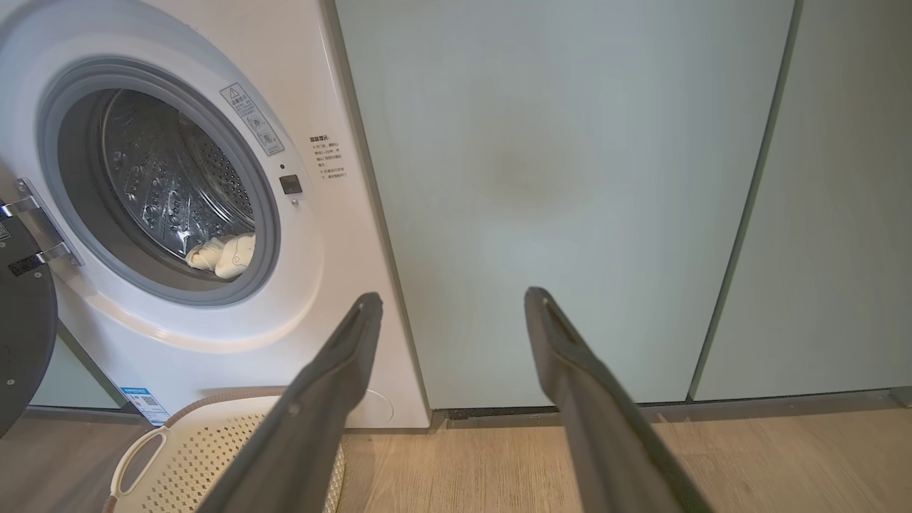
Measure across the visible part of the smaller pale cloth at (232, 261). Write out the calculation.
Real size: about 7.9 cm
Edges: (226, 277), (245, 234)
Size in the image = sqrt((245 - 226)^2 + (277 - 234)^2) = 47 px
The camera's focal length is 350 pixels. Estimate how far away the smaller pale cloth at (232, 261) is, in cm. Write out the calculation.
Distance = focal length * real size / size in the image = 350 * 7.9 / 47 = 58.8 cm
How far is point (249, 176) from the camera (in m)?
0.413
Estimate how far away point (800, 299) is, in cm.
44.5
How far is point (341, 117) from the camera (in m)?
0.357
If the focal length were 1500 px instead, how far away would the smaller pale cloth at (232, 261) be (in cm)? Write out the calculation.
Distance = focal length * real size / size in the image = 1500 * 7.9 / 47 = 252.1 cm
